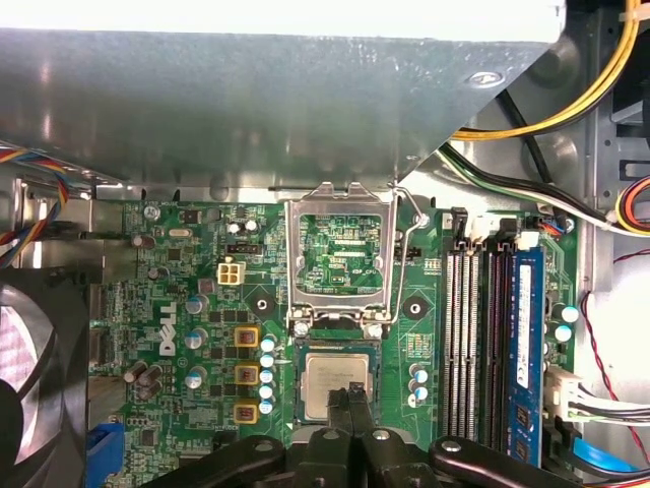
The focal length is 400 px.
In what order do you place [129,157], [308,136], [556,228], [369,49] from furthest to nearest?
[556,228] > [129,157] > [308,136] > [369,49]

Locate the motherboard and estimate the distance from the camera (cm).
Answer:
(182, 295), 19.9 cm

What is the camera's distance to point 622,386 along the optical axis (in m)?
0.212

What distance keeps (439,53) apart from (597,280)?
0.193 m

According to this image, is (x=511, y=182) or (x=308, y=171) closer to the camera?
(x=308, y=171)

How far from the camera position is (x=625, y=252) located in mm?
211

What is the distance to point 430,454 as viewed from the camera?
0.102 m

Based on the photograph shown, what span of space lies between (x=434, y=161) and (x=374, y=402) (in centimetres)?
12.5

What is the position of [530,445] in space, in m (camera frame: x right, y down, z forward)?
(0.088, 0.085, 0.171)

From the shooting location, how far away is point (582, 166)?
0.681ft

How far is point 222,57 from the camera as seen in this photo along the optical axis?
0.214ft

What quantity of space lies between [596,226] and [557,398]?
0.090 meters

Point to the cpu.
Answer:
[328,384]

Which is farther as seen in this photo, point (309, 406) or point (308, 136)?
point (309, 406)

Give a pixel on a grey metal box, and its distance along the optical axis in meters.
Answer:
(253,102), 0.085 meters

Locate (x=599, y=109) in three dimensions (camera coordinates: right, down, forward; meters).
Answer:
(0.142, -0.072, 0.205)

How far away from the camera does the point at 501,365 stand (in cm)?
19.2

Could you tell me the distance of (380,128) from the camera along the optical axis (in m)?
0.101

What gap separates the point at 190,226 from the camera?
0.654 feet

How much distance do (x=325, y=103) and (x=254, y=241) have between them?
0.123m

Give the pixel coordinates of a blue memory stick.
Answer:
(523,347)

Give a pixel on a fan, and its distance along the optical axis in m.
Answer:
[29, 377], 0.134 m
